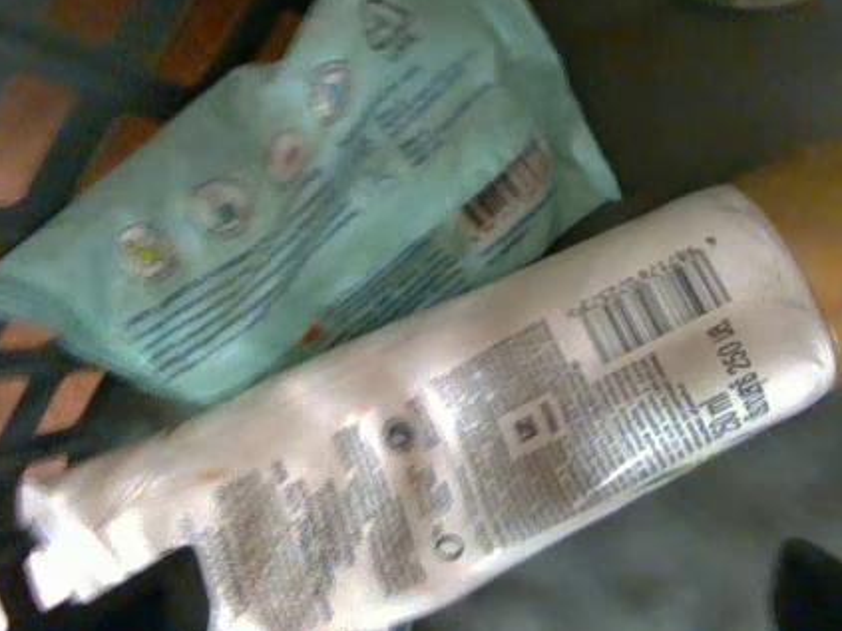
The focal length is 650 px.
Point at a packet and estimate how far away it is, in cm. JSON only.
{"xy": [381, 168], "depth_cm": 14.1}
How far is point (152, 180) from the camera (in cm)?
13.8
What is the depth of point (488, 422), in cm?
12.6
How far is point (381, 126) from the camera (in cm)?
13.9
